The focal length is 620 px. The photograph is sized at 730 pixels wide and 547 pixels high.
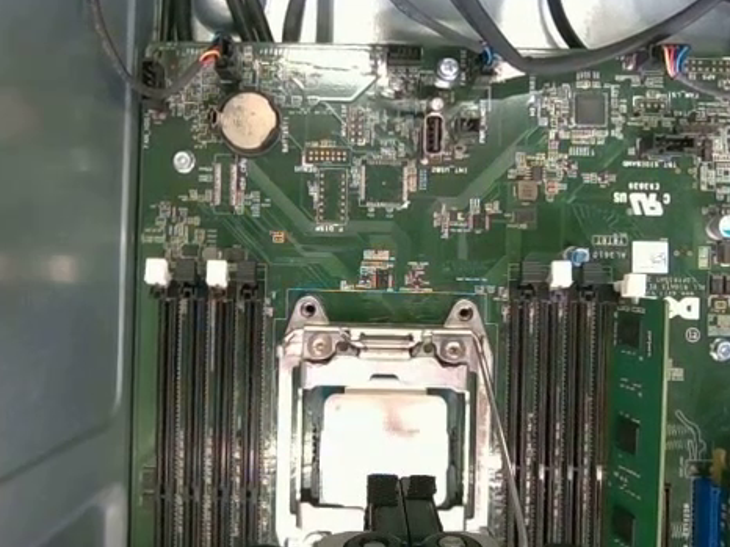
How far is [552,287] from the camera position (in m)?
0.208

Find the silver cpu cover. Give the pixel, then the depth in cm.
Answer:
(378,344), 21.7 cm

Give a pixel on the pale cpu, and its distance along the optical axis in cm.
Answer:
(386, 445), 21.4 cm

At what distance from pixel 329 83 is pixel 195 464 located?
5.68 inches

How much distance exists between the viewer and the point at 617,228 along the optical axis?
0.222 meters

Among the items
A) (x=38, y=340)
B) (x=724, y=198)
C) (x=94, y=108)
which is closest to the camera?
(x=38, y=340)

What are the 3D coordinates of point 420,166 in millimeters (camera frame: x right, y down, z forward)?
(20, -38, 223)

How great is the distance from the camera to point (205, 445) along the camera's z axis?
22.2 centimetres

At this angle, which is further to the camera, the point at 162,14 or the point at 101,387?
the point at 162,14

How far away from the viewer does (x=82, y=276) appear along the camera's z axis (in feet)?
0.619

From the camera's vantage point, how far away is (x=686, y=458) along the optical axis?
22.2 centimetres

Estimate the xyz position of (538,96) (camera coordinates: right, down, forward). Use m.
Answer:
(0.062, -0.064, 0.222)

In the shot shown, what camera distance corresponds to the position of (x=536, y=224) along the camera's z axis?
22.2cm

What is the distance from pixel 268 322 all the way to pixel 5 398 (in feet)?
0.297

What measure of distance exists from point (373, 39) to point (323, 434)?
0.147 meters

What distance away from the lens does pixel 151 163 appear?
0.223 meters

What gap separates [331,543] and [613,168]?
6.52 inches

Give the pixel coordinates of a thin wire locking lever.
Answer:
[498,434]

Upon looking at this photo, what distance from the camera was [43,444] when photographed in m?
0.169

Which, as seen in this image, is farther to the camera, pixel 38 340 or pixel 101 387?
pixel 101 387
